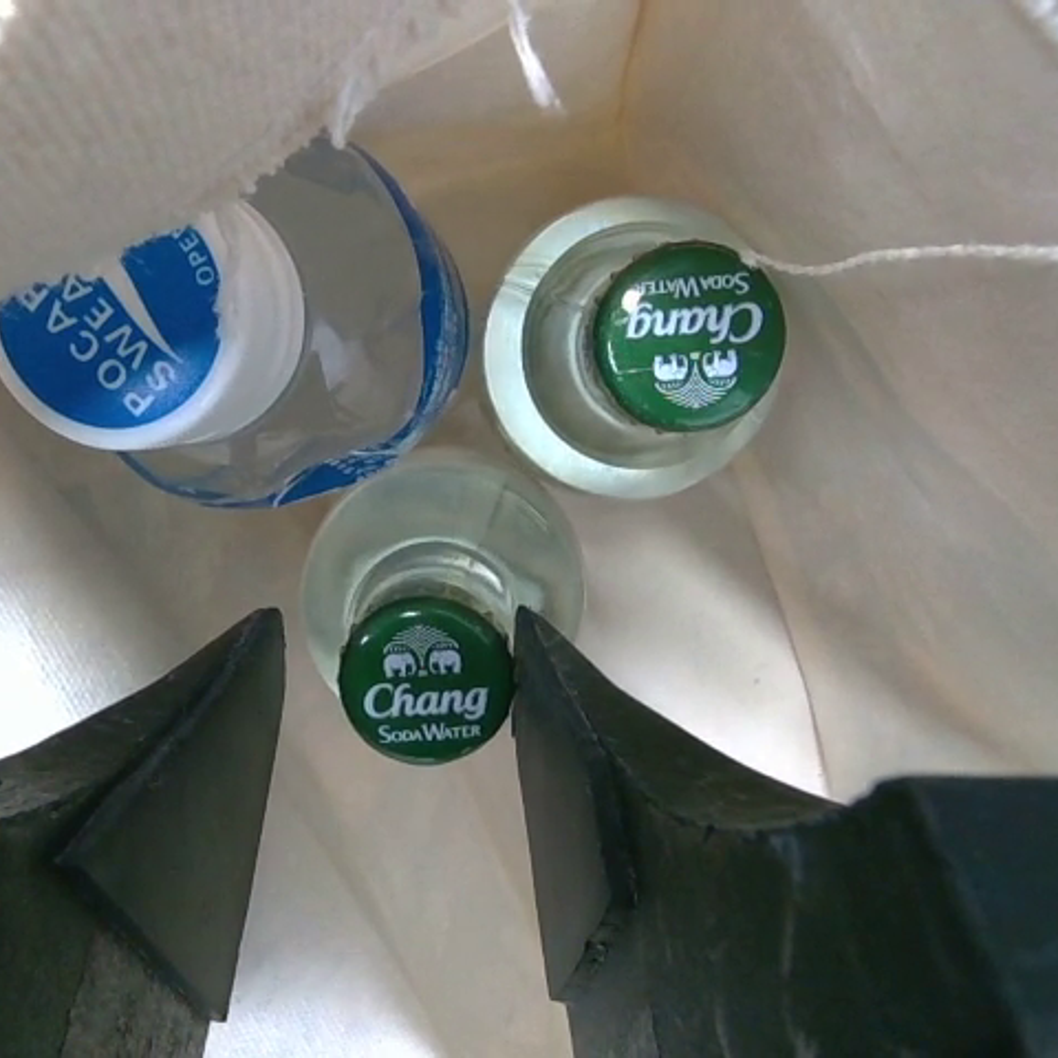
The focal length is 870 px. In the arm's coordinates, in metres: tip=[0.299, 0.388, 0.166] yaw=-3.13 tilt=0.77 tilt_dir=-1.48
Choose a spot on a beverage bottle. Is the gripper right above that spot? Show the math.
Beverage bottle: pixel (424, 560)
Going straight down, the gripper lands at: (394, 631)
Offset right in the image ~ 0.005 m
Offset up in the image ~ 0.012 m
Image right, in the arm's axes = (cos(yaw), sin(yaw)) = (cos(-3.13), sin(-3.13)) = (-1.000, -0.012)
Image up, in the arm's axes = (-sin(yaw), cos(yaw)) = (0.012, -1.000)
Move = offset right * image right + offset up * image up = 0.005 * (-1.000, -0.012) + 0.012 * (0.012, -1.000) = (-0.005, -0.012) m
New position = tip + move = (0.299, 0.388) + (-0.005, -0.012) = (0.294, 0.376) m
Distance to move = sqrt((-0.005)**2 + (-0.012)**2) = 0.013 m
Lined up (within 0.02 m)? 0.013 < 0.02, so yes
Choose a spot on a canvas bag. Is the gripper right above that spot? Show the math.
Canvas bag: pixel (880, 600)
Going straight down, the gripper lands at: (394, 631)
Offset right in the image ~ 0.120 m
Offset up in the image ~ -0.011 m (as if seen from straight overhead; perspective puts the point's pixel above the landing spot)
Image right, in the arm's axes = (cos(yaw), sin(yaw)) = (cos(-3.13), sin(-3.13)) = (-1.000, -0.012)
Image up, in the arm's axes = (-sin(yaw), cos(yaw)) = (0.012, -1.000)
Move = offset right * image right + offset up * image up = 0.120 * (-1.000, -0.012) + (-0.011) * (0.012, -1.000) = (-0.120, 0.010) m
New position = tip + move = (0.299, 0.388) + (-0.120, 0.010) = (0.179, 0.398) m
Distance to move = sqrt((-0.120)**2 + 0.010**2) = 0.120 m
Lined up (within 0.02 m)? 0.120 >= 0.02, so no
